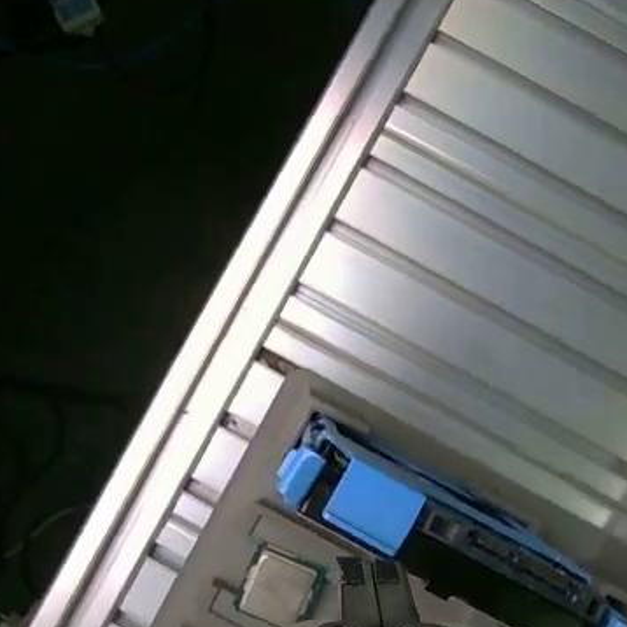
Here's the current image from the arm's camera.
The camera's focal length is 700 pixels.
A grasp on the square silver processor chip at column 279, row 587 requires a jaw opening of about 3.6 centimeters.
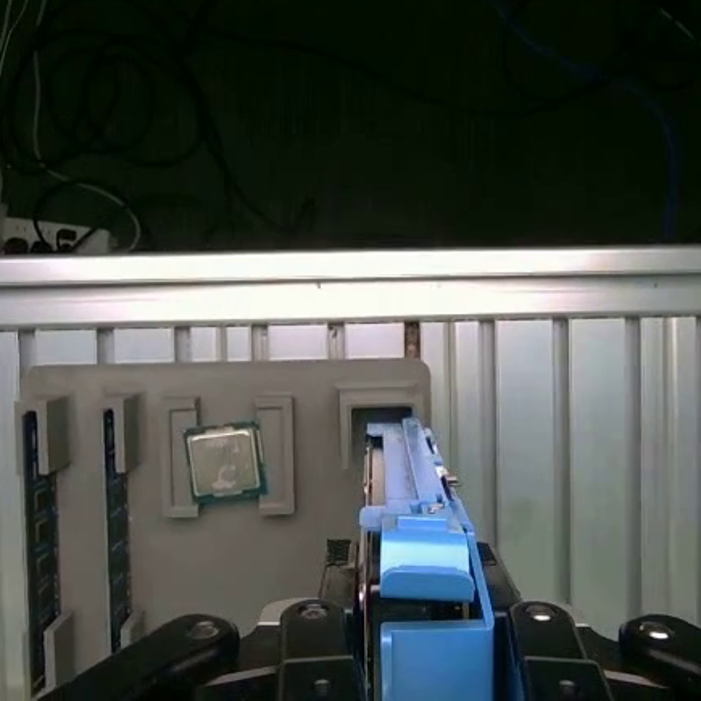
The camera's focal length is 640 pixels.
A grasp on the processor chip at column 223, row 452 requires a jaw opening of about 3.4 centimeters.
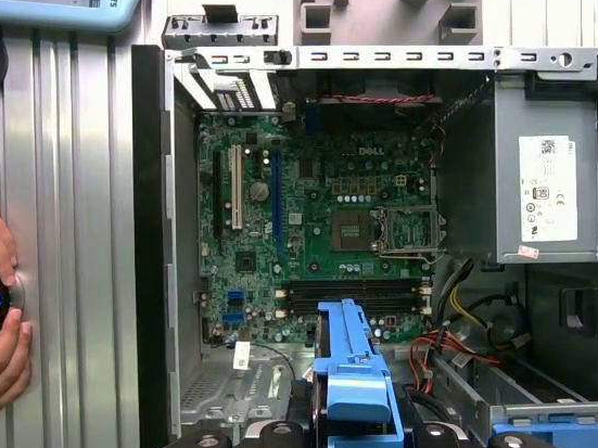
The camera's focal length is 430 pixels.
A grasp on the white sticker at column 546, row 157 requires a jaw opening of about 4.1 centimeters.
